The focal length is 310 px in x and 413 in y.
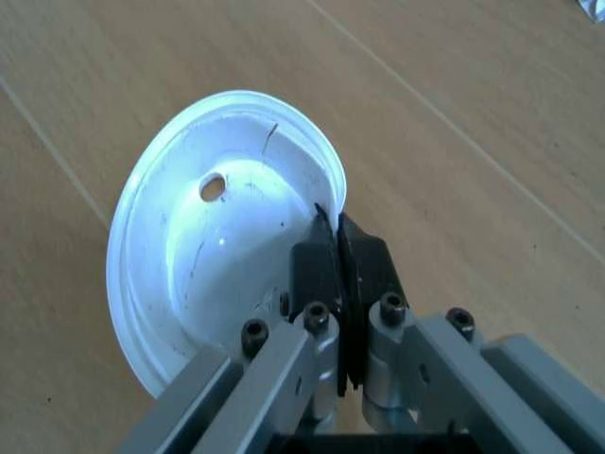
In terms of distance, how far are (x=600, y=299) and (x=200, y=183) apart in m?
0.190

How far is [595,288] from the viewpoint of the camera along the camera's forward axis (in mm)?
139

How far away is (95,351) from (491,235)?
6.97 inches

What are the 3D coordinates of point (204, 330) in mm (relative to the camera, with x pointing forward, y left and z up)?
(130, 40, -33)

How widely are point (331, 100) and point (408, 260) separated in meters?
0.074

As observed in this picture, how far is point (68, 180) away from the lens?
140mm

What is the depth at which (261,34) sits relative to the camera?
0.172 m

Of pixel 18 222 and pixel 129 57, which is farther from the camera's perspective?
pixel 129 57

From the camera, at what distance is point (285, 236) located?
0.142 m

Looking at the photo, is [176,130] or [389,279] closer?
[389,279]

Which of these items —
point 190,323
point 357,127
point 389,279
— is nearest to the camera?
point 389,279

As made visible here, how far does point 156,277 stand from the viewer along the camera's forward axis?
0.423ft

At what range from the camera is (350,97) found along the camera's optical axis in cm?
16.3

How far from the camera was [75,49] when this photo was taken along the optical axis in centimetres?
16.2

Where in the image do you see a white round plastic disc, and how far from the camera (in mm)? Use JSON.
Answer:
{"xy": [218, 246], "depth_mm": 140}

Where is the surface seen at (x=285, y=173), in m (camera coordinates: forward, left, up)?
(0.146, 0.007, 0.020)

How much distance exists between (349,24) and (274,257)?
11.5 cm

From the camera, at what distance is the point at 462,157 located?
156mm
